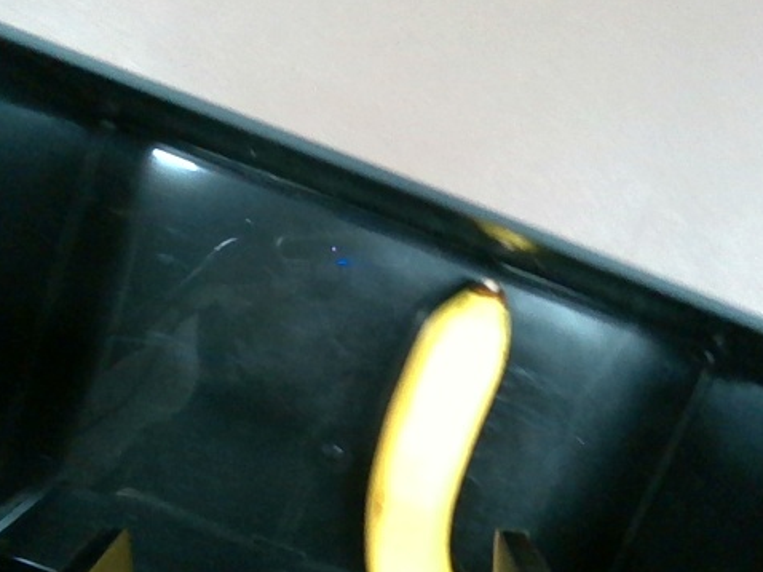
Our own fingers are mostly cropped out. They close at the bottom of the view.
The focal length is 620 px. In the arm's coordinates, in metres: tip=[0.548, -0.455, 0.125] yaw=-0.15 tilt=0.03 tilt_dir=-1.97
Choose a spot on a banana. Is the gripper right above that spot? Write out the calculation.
Banana: at (454, 366)
Going straight down, the gripper lands at: (332, 429)
Offset right in the picture ≈ 0.051 m
Offset up in the picture ≈ 0.036 m
Picture right, in the arm's axes = (cos(yaw), sin(yaw)) = (cos(-0.15), sin(-0.15)) = (0.989, -0.149)
Picture up, in the arm's axes = (-sin(yaw), cos(yaw)) = (0.149, 0.989)
Move = offset right * picture right + offset up * picture up = 0.051 * (0.989, -0.149) + 0.036 * (0.149, 0.989) = (0.056, 0.028) m
New position = tip + move = (0.548, -0.455) + (0.056, 0.028) = (0.604, -0.427) m
Length of the move = sqrt(0.056^2 + 0.028^2) = 0.063 m
Lined up (within 0.02 m)? 0.063 >= 0.02, so no
